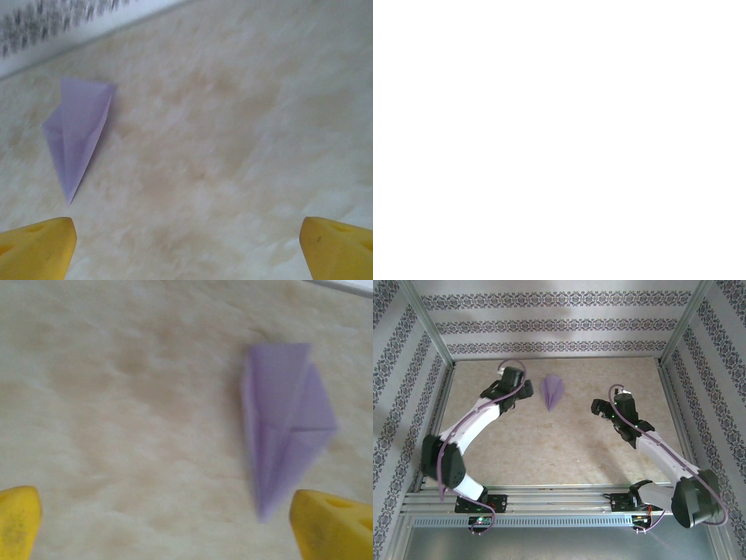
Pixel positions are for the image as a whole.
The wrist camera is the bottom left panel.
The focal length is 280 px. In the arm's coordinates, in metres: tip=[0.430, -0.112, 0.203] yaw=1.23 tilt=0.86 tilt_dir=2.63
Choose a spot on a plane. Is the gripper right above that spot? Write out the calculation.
Plane: at (287, 435)
Where the gripper would land: (126, 508)
Gap right in the picture ~ 0.178 m
Gap up in the picture ~ 0.080 m
Picture right, in the arm's axes = (cos(yaw), sin(yaw)) = (cos(1.23), sin(1.23)) = (0.334, 0.942)
Picture up, in the arm's axes = (-sin(yaw), cos(yaw)) = (-0.942, 0.334)
Move = gap right * picture right + gap up * picture up = 0.178 * (0.334, 0.942) + 0.080 * (-0.942, 0.334) = (-0.016, 0.194) m
Target = tip + move = (0.430, -0.112) + (-0.016, 0.194) = (0.414, 0.082) m
Distance to move = sqrt((-0.016)**2 + 0.194**2) = 0.195 m
Lined up (within 0.02 m)? 0.195 >= 0.02, so no
